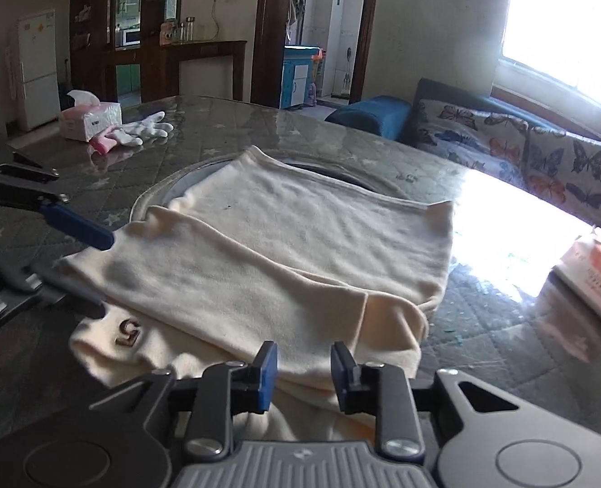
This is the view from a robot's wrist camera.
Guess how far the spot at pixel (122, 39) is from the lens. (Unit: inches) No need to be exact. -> ~137 in
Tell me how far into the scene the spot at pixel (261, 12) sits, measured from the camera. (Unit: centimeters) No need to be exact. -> ~200 cm
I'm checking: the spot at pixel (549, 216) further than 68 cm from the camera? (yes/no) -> no
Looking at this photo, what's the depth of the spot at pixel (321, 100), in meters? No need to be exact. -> ~3.93 m
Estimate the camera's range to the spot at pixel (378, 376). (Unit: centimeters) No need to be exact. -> ~9 cm
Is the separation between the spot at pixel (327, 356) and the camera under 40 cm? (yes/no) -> yes
